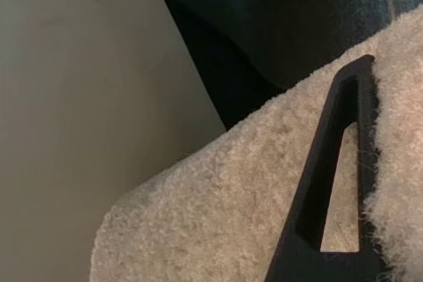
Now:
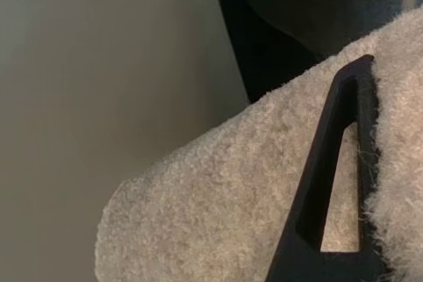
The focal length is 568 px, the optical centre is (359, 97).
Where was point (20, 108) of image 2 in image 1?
[1, 198]
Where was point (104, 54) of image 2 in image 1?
[83, 136]
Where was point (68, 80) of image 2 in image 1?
[48, 165]
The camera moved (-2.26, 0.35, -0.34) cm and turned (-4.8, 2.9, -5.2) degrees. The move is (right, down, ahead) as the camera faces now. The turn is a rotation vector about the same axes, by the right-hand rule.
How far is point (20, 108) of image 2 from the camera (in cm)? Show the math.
Same point in image 1: (1, 198)
Lens distortion: too large to triangulate
Depth by eye: about 22.2 cm
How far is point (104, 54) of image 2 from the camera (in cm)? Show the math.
Same point in image 1: (83, 136)
Lens distortion: small
Without the rotation = (83, 136) rotated by (4.8, -2.9, 5.2) degrees = (46, 62)
Parallax in x = 46 - 104 = -58 px
Pixels from centre = 46 - 359 = -313 px
Depth = (focal length * move right - pixels from centre * move ahead) / parallax = (568 * (-2.26) - (-313) * (-0.34)) / (-58) = (-1283.68 - 106.42) / (-58) = -1390.1 / (-58) = 24.0 cm
